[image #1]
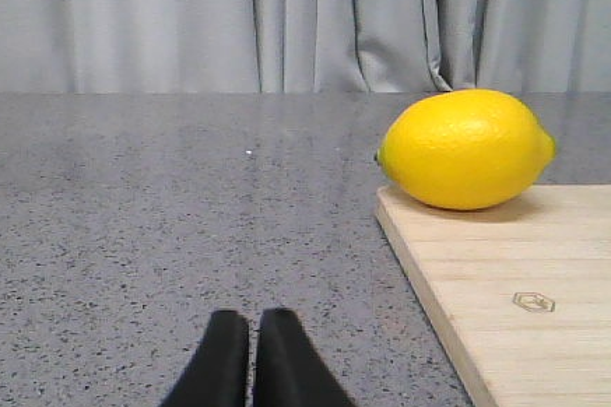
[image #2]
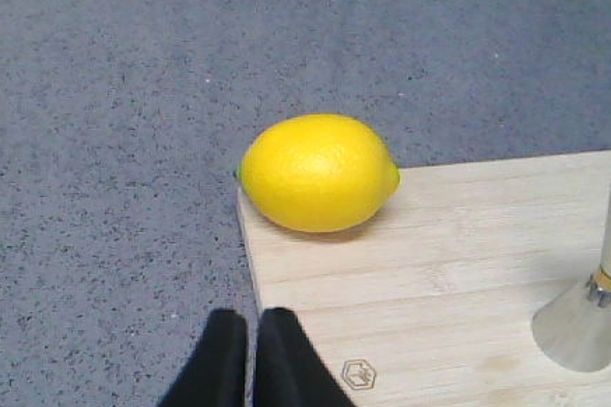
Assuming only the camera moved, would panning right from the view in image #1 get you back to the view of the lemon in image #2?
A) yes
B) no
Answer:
A)
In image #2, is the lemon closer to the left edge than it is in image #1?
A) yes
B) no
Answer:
A)
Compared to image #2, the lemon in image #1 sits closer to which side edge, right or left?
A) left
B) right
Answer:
B)
